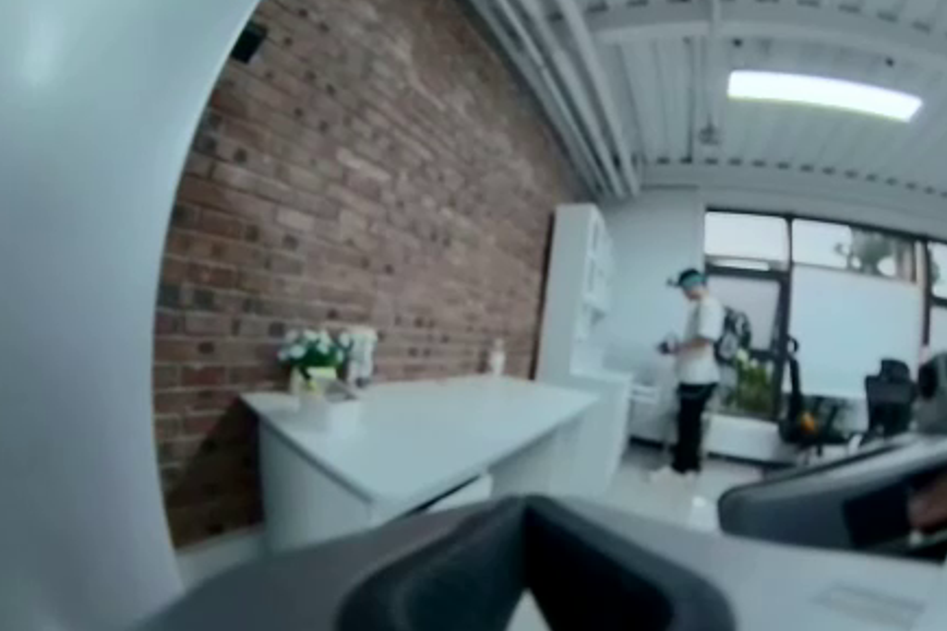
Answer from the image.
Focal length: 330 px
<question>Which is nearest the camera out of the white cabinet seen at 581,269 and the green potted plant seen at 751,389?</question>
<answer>the white cabinet</answer>
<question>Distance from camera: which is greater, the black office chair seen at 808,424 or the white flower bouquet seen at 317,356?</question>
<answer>the black office chair</answer>
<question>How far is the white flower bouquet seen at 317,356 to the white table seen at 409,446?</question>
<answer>0.396 m</answer>
